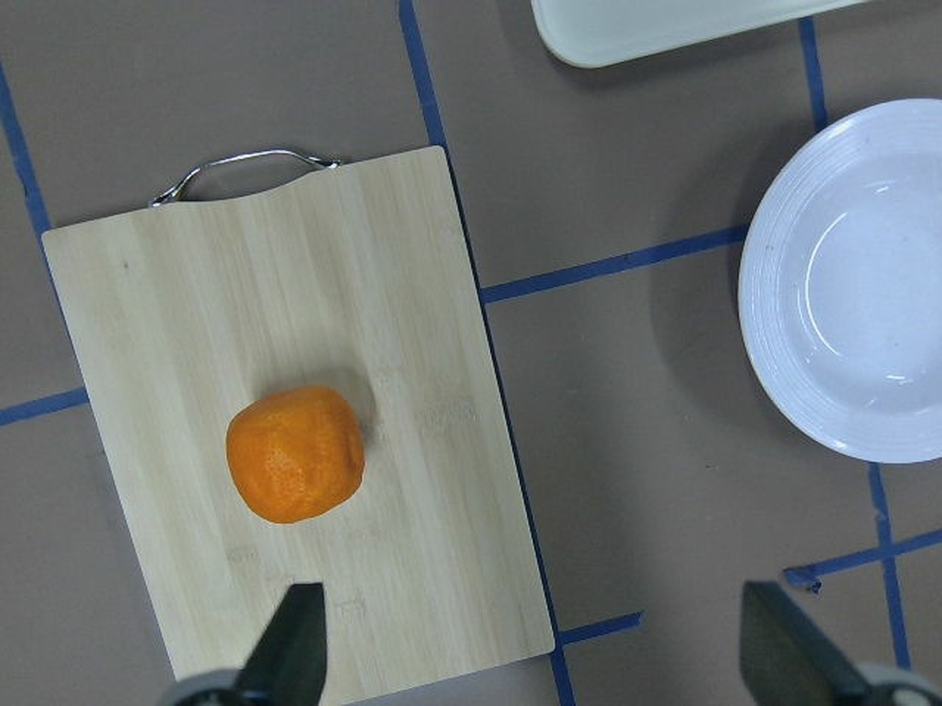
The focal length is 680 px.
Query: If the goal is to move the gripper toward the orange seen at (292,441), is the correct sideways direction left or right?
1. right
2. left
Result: 2
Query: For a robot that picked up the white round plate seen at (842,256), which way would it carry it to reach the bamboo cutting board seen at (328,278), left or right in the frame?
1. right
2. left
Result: 2
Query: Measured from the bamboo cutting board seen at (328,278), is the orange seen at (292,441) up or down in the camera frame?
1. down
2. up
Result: 1
